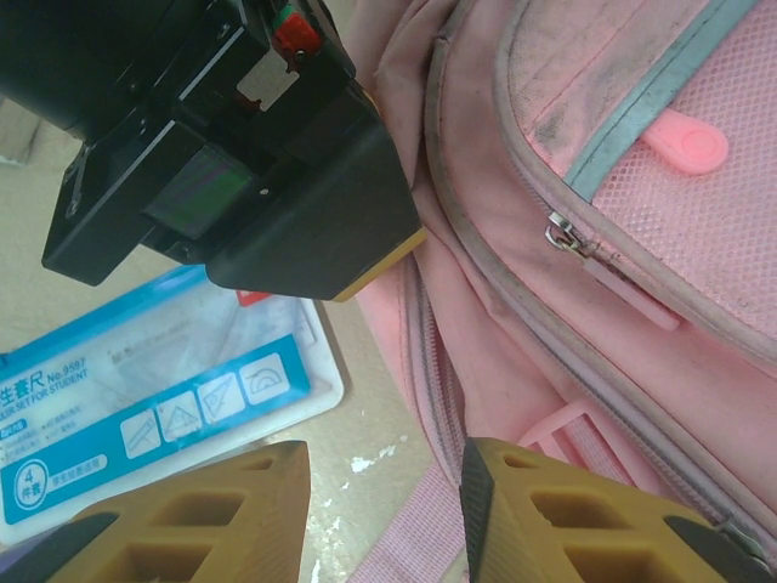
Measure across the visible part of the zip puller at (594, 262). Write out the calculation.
Physical size ≈ 4.2 cm
Opposite edges: (550, 223), (672, 331)
Size in the image = √((672 - 550)² + (331 - 223)²) = 163 px
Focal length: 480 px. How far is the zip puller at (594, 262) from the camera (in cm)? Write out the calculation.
Distance = focal length · physical size / size in the image = 480 · 4.2 / 163 = 12.4 cm
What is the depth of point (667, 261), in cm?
11.8
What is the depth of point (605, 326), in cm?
13.0
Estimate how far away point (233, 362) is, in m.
0.200
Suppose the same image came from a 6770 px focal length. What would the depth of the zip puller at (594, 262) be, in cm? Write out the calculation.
Distance = focal length · physical size / size in the image = 6770 · 4.2 / 163 = 174.4 cm
